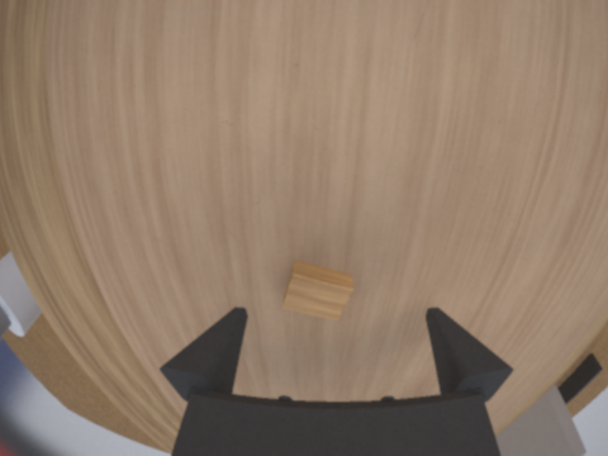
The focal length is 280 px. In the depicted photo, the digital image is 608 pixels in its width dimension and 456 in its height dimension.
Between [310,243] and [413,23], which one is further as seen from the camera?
[310,243]

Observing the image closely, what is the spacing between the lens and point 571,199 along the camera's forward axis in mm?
103

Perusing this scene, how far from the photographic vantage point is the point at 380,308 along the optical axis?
14.6 centimetres

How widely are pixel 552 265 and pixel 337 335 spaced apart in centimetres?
14.4

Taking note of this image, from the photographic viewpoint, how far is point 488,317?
14.7 cm

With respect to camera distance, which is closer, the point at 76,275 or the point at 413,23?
the point at 413,23

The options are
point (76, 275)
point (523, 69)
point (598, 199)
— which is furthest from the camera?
point (76, 275)

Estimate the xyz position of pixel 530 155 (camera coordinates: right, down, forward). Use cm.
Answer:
(10.3, -3.4, 9.7)

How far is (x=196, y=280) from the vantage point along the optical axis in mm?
147

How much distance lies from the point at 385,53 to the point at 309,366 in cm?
18.6

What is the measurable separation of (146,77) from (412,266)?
0.498 feet

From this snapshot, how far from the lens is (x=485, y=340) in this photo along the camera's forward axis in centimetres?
15.9

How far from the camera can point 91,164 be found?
0.384 ft

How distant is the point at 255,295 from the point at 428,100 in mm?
126

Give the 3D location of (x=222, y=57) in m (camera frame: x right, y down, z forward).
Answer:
(-0.033, -0.065, 0.092)

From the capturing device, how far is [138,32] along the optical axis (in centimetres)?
8.6

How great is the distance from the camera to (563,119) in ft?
0.28

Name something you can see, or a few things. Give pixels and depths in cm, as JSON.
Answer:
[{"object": "block", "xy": [317, 290], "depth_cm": 12.7}]
